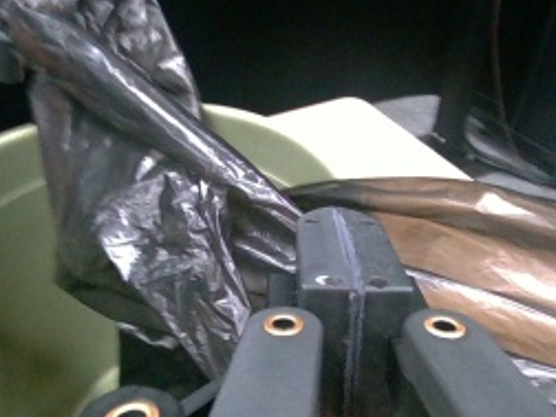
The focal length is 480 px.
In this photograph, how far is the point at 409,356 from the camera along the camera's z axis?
6.9 centimetres

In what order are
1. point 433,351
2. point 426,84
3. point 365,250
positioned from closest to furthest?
point 433,351, point 365,250, point 426,84

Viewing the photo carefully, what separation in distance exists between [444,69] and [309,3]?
0.565 meters

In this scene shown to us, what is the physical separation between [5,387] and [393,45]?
1478 mm

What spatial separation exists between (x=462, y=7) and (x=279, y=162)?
1.439 m

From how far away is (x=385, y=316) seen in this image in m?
0.079

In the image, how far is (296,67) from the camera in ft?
4.639

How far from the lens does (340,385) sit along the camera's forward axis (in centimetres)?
8.1

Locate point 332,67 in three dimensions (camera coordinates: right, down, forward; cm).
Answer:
(16.6, -43.2, 146.7)

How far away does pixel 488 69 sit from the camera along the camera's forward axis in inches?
61.35

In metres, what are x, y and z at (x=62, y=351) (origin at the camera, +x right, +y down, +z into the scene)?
(-0.144, 0.096, 0.321)

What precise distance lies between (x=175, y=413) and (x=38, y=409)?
305 mm

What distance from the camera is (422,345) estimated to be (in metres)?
0.066

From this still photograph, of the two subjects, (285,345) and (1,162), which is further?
(1,162)

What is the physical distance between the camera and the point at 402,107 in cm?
181.1

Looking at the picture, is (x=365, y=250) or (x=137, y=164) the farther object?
(x=137, y=164)

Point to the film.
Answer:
(137, 190)

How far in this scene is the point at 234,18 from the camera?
1248 millimetres
